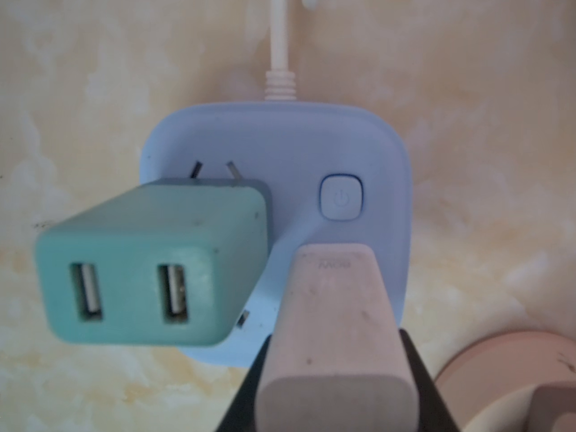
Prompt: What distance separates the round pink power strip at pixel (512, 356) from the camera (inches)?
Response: about 5.4 in

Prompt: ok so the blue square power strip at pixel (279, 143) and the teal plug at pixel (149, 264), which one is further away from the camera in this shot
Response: the blue square power strip

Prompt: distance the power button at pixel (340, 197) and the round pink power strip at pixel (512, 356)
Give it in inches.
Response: about 4.5 in

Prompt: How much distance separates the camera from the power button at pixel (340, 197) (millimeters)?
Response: about 96 mm

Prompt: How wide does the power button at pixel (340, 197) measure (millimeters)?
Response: about 13 mm

